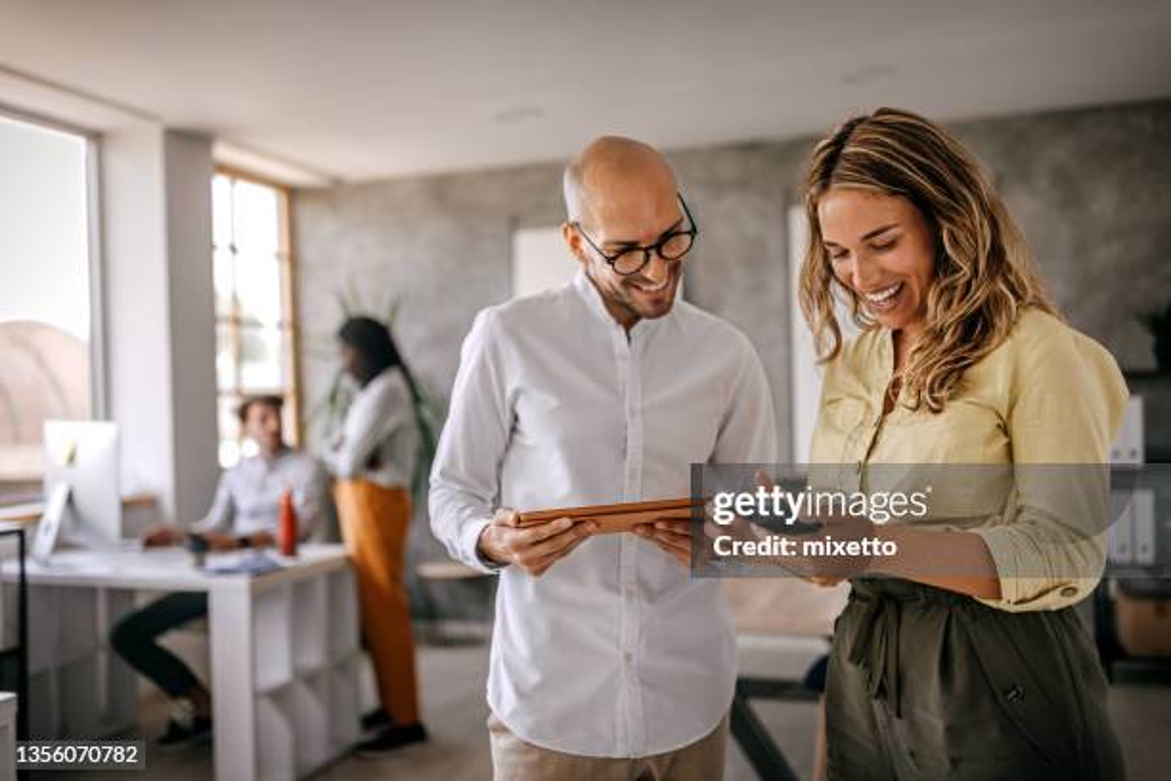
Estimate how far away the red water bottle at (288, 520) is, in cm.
378.3
